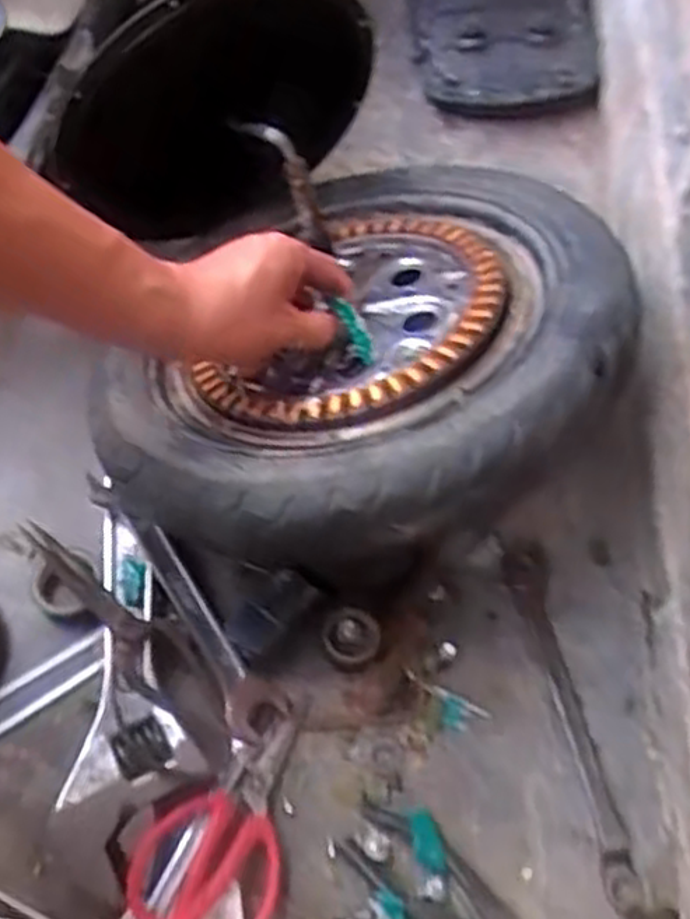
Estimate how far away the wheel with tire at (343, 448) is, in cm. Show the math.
Edge pixels: (175, 539), (583, 204)
True span across the line of sight ≈ 34.8 cm
Apparent span = √((583 - 175)² + (539 - 204)²) = 528 px
Focal length ≈ 970 px
Distance from the camera = focal length · true span / apparent span = 970 · 34.8 / 528 = 63.9 cm
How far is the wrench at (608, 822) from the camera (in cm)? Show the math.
Edge pixels: (515, 539), (629, 918)
True span across the line of sight ≈ 25.5 cm
Apparent span = √((629 - 515)² + (918 - 539)²) = 396 px
Distance from the camera = focal length · true span / apparent span = 970 · 25.5 / 396 = 62.5 cm
